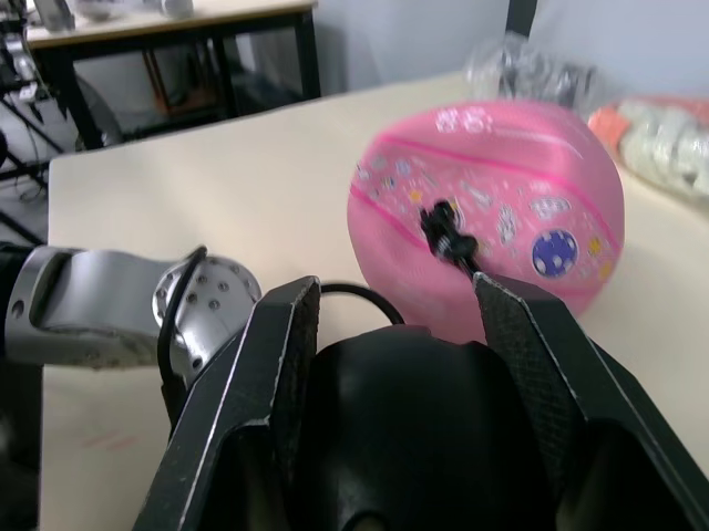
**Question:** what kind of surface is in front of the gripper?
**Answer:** it's a plain cream-coloured tabletop.

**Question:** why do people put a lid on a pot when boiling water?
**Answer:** the lid keeps heat in so the water boils faster.

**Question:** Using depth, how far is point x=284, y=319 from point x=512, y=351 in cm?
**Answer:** 4.1 centimetres

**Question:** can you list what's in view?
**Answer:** there's a black gripper, a silver robot arm part, a pink rounded item with a printed band, some clear plastic, an orange and white bundle, and another table in the back.

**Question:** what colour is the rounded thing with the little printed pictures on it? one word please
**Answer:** pink

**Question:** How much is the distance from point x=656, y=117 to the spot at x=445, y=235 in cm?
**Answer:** 39.8 centimetres

